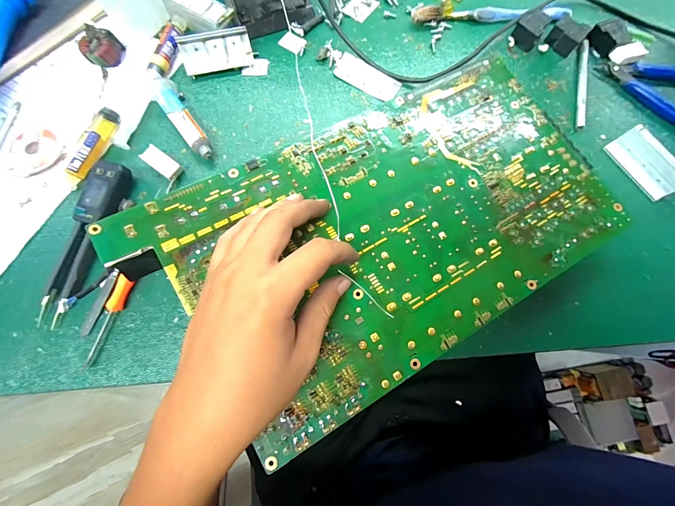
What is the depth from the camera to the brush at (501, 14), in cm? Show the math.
Edge pixels: (411, 14), (571, 10)
Real span across the line of sight ~ 18.0 cm
Span in the image = sqrt((571 - 411)**2 + (14 - 10)**2) = 160 px
Focal length ~ 300 px
Distance from the camera = focal length * real span / span in the image = 300 * 18.0 / 160 = 33.8 cm
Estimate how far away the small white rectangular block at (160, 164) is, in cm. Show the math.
Edge pixels: (144, 150), (178, 176)
Real span across the line of sight ~ 4.0 cm
Span in the image = sqrt((178 - 144)**2 + (176 - 150)**2) = 43 px
Distance from the camera = focal length * real span / span in the image = 300 * 4.0 / 43 = 27.9 cm
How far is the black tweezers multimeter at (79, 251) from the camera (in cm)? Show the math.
Edge pixels: (119, 163), (38, 326)
Real span across the line of sight ~ 15.8 cm
Span in the image = sqrt((119 - 38)**2 + (326 - 163)**2) = 182 px
Distance from the camera = focal length * real span / span in the image = 300 * 15.8 / 182 = 26.0 cm
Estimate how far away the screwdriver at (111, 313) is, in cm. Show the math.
Edge pixels: (127, 278), (85, 367)
Real span across the line of sight ~ 8.2 cm
Span in the image = sqrt((127 - 85)**2 + (367 - 278)**2) = 98 px
Distance from the camera = focal length * real span / span in the image = 300 * 8.2 / 98 = 25.1 cm
